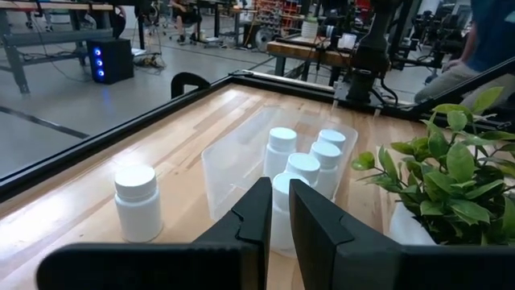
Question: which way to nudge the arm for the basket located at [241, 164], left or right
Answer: left

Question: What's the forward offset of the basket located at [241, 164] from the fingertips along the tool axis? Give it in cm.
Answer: 27.3 cm

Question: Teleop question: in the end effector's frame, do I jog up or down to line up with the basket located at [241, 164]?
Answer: down

